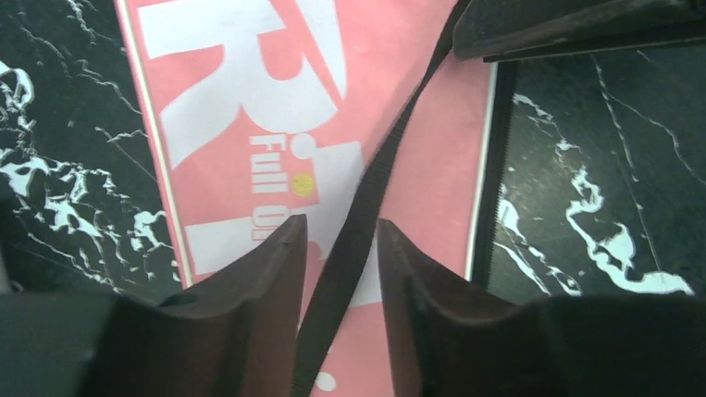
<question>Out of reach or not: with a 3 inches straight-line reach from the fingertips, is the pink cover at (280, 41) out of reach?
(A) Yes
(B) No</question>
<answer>(A) Yes</answer>
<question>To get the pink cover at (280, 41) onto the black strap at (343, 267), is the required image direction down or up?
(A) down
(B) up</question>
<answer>(A) down</answer>
